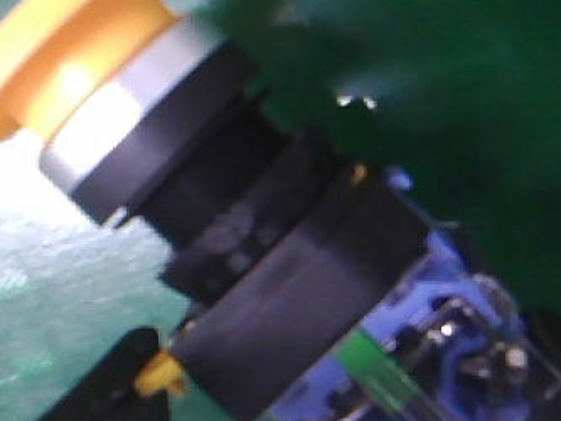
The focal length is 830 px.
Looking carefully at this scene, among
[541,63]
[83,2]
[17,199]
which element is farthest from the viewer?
[17,199]

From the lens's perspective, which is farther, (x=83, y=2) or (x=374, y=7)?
(x=374, y=7)

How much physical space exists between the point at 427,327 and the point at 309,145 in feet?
0.085

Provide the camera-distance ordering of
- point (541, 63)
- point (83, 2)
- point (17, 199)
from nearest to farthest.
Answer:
point (83, 2) < point (541, 63) < point (17, 199)

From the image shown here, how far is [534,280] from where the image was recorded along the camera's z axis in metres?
0.147

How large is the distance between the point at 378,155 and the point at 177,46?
0.062 metres

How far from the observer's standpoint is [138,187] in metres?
0.092

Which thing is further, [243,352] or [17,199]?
[17,199]

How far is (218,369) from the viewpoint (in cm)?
10.0

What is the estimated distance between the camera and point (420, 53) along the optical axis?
0.474 ft

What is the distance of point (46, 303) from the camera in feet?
0.540

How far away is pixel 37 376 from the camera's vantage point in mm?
167

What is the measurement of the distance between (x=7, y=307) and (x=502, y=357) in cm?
10.4

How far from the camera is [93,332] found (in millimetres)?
164

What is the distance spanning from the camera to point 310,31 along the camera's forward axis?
0.147 m

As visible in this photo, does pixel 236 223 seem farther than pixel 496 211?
No

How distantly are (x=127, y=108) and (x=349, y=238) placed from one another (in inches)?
1.12

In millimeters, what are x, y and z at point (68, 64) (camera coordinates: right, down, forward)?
(-23, -16, 93)

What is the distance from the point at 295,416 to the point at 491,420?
0.075 ft

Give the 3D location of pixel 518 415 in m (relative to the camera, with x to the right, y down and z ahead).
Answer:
(0.024, 0.021, 0.086)

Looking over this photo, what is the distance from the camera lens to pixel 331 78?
0.148 metres

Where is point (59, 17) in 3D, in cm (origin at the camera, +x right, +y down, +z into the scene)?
(-2.4, -2.1, 9.0)
